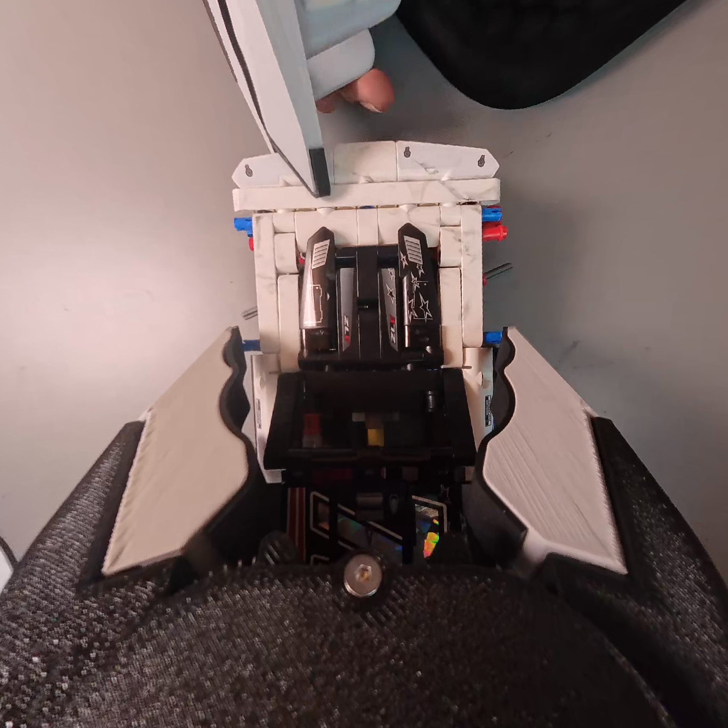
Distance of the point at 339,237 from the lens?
Approximately 13.0 centimetres.
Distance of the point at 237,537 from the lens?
Approximately 6.8 centimetres.
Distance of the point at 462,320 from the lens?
Approximately 12.9 centimetres.
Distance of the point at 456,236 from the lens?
Approximately 12.7 centimetres.
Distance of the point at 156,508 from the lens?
Approximately 6.7 centimetres.
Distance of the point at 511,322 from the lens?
Approximately 17.3 centimetres.
